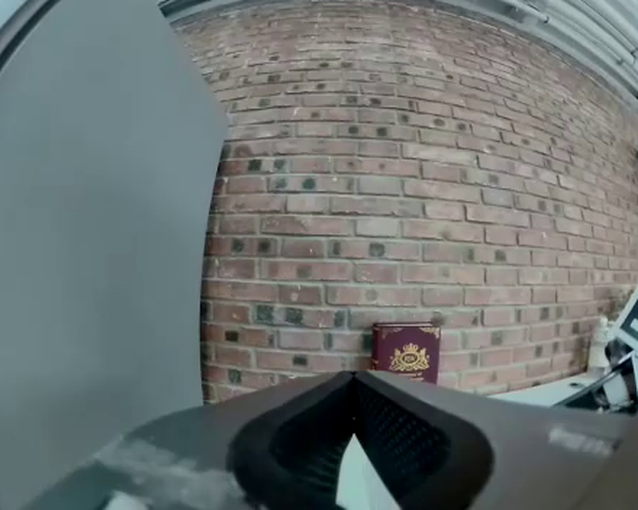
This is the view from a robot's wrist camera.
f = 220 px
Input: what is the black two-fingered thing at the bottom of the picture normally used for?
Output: it's a gripper, used for grabbing and holding objects.
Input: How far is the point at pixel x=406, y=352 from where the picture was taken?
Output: around 0.443 m
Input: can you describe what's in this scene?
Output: the view looks toward a brick wall with a big plain grey panel on the left and white pipes or beams up at the top right. a dark red item with a gold crest stands upright near the wall, and there's some clutter on a white surface off to the right. black gripper fingers poke in at the bottom.
